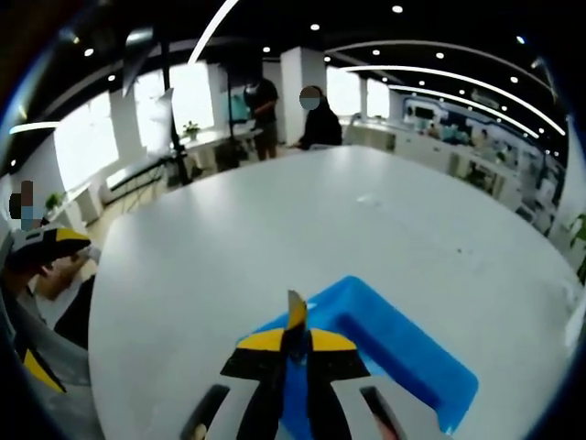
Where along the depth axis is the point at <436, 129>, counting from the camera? It's about 132.3 in away.
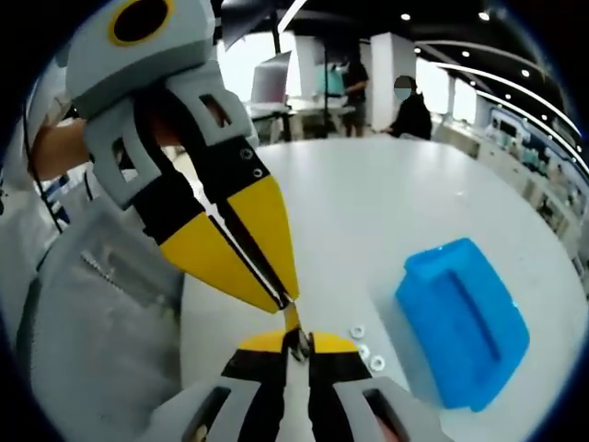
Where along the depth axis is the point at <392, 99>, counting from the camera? It's about 100.4 in away.
